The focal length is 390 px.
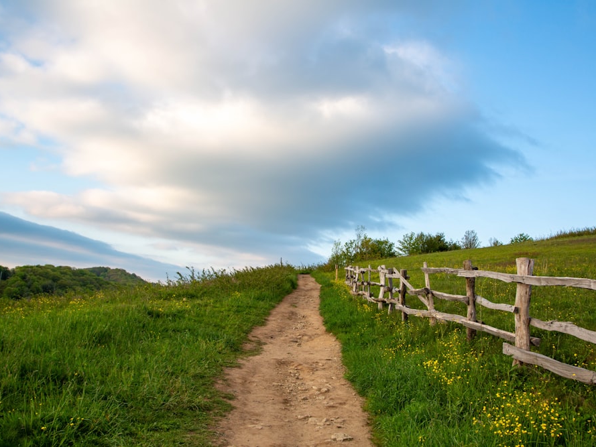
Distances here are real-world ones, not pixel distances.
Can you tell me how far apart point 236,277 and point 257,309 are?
18.7ft

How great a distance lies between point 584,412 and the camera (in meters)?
5.59

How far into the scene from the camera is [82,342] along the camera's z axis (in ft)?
27.8

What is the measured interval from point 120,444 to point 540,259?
29494 mm

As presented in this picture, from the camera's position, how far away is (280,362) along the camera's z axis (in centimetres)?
1029

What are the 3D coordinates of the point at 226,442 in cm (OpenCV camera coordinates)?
(-106, 325, 574)

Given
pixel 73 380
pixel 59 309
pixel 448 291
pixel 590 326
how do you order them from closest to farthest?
pixel 73 380 → pixel 590 326 → pixel 59 309 → pixel 448 291

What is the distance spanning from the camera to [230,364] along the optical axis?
365 inches

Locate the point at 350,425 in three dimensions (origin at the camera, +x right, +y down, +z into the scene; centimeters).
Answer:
(89, 343, 655)

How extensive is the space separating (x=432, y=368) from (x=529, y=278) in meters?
2.58

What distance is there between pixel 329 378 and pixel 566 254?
26.5 metres

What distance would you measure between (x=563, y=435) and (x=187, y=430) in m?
5.25

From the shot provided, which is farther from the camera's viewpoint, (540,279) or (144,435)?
(540,279)

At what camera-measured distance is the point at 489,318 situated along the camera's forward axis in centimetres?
1071

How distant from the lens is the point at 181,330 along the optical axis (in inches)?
439

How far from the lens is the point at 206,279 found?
67.6 feet

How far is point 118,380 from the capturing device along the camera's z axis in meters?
6.97

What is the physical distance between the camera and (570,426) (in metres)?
5.23

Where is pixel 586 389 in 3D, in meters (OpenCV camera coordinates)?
(4.59, 2.65, 6.19)

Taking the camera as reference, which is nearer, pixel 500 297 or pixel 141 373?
pixel 141 373

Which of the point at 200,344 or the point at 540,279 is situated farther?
the point at 200,344

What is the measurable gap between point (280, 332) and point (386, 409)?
7305mm

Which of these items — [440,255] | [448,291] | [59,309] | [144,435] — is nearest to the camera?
[144,435]
